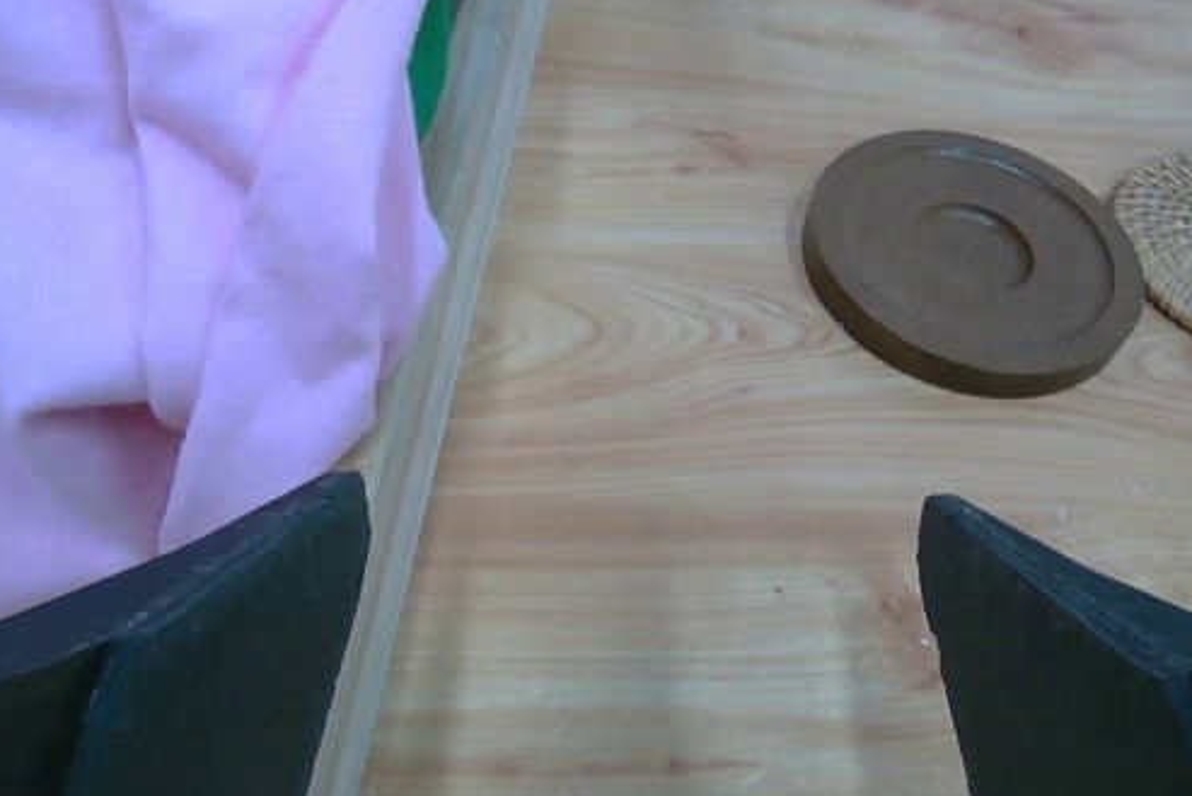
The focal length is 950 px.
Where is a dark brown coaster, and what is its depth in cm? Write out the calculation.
Location: (978, 269)
Edges: (816, 187), (1123, 341)
Apparent size = sqrt((1123 - 816)^2 + (341 - 187)^2) = 343 px
Real size ≈ 10.6 cm
Depth = focal length * real size / apparent size = 950 * 10.6 / 343 = 29.4 cm
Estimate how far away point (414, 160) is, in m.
0.182
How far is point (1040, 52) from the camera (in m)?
0.392
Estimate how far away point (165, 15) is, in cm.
16.1
